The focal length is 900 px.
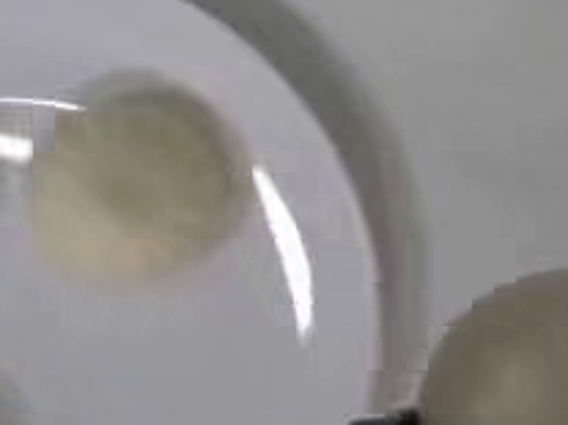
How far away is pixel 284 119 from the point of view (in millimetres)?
439

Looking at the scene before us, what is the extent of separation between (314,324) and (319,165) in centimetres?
7.9

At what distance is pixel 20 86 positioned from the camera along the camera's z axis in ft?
1.469

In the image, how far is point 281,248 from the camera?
44.8 centimetres

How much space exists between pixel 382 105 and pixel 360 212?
0.055 m

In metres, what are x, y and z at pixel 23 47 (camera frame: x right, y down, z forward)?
(-0.110, -0.073, 0.441)

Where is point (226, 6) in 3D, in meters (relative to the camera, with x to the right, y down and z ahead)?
(-0.024, -0.097, 0.446)

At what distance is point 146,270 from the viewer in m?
0.462

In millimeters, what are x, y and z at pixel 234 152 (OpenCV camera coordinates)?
(-20, -28, 439)

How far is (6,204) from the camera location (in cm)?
46.1

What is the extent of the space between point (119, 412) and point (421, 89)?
21.8 cm

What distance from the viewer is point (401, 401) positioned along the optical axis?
473mm

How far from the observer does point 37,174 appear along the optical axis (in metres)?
0.457

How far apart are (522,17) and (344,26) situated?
0.291ft

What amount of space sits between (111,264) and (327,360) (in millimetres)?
113

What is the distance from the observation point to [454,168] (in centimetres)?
45.3

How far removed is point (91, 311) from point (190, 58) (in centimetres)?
13.2

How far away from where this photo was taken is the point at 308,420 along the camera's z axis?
1.529ft
